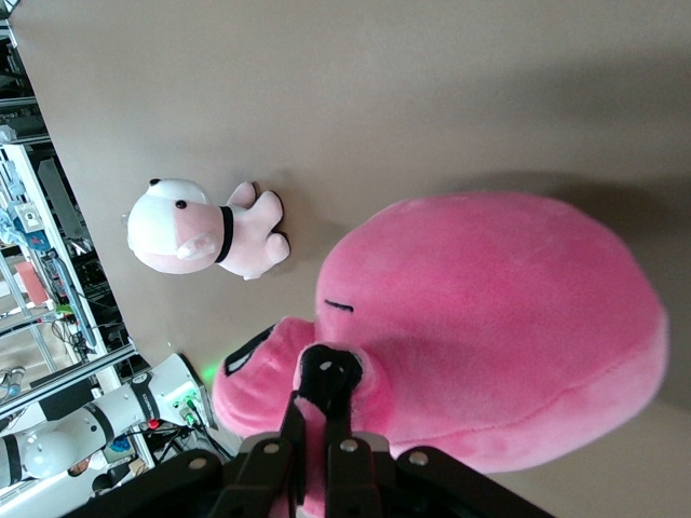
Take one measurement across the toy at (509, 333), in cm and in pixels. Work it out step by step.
True size ≈ 16.5 cm
Edge pixels: (315, 305), (668, 357)
Size in pixels = √((668 − 315)² + (357 − 305)²) = 357 px
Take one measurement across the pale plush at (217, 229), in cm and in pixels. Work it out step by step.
True size ≈ 18.7 cm
Edge pixels: (127, 226), (282, 232)
Size in pixels = √((282 − 127)² + (232 − 226)²) = 155 px
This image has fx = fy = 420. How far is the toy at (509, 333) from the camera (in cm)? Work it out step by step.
Distance from the camera = focal length × true size / size in pixels = 420 × 16.5 / 357 = 19.4 cm
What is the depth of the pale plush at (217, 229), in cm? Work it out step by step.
Distance from the camera = focal length × true size / size in pixels = 420 × 18.7 / 155 = 50.7 cm
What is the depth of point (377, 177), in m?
0.401
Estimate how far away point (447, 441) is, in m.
0.177
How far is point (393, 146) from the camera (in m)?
0.373
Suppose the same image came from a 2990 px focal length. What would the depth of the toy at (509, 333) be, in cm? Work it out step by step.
Distance from the camera = focal length × true size / size in pixels = 2990 × 16.5 / 357 = 138.2 cm
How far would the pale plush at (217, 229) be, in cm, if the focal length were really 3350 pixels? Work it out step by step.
Distance from the camera = focal length × true size / size in pixels = 3350 × 18.7 / 155 = 404.2 cm
